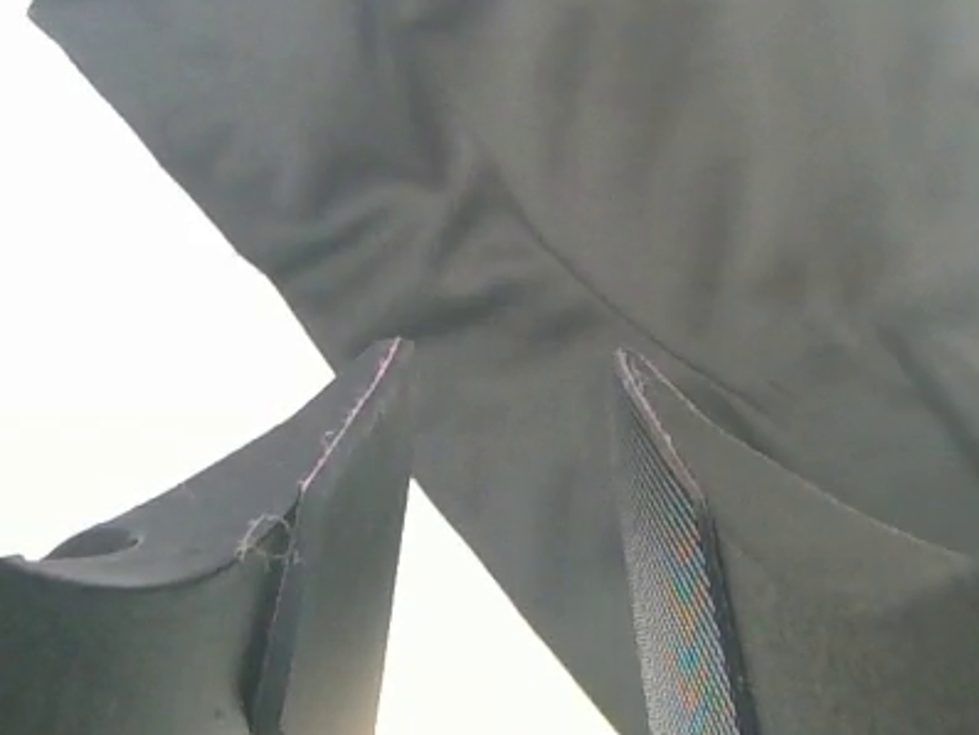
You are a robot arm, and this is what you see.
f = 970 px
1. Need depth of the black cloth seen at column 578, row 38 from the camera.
27.5 cm
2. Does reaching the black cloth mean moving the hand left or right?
right
